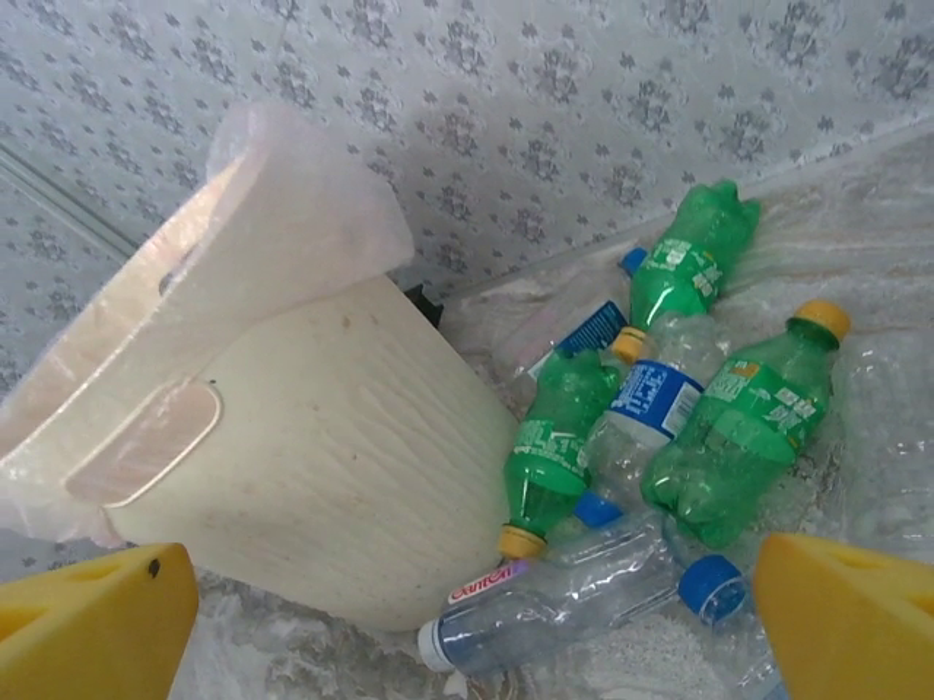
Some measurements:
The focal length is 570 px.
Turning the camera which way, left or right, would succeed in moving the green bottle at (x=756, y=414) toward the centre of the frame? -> Right.
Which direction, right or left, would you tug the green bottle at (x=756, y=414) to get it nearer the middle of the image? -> Left.
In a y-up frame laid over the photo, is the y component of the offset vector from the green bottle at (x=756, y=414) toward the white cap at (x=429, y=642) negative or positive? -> Negative.
